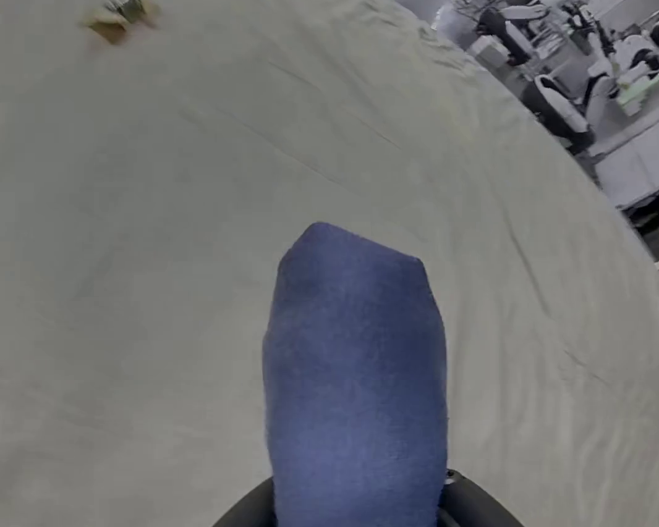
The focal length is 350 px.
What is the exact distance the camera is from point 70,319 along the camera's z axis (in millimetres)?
196

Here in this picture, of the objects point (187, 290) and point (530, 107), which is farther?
point (530, 107)

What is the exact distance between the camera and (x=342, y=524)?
6.1cm

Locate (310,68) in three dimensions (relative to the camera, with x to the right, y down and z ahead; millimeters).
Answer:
(-32, -264, 433)

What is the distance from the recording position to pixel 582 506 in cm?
31.9

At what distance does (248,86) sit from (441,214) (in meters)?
0.273

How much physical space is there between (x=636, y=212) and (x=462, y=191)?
4792mm

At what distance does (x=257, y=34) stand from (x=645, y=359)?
3.504 ft

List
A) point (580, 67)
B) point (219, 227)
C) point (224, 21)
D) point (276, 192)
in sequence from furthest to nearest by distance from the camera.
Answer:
point (580, 67)
point (224, 21)
point (276, 192)
point (219, 227)

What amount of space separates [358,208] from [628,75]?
292.5cm

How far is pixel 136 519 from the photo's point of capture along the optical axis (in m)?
0.159

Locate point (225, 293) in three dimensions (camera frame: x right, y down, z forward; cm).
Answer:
(-7.8, 2.1, 25.7)

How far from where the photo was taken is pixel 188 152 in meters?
0.295

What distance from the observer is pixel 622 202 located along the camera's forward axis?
89.61 inches

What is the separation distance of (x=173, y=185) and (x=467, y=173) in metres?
0.406

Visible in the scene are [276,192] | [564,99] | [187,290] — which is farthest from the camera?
[564,99]

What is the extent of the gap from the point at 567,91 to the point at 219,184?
3548mm

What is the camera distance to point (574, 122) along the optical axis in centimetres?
223.9

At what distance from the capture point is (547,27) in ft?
9.037

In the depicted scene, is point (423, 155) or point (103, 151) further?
point (423, 155)

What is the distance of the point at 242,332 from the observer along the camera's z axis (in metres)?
0.250

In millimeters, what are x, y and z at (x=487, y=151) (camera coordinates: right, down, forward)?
(277, -209, 573)

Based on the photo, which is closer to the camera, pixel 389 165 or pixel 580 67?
pixel 389 165
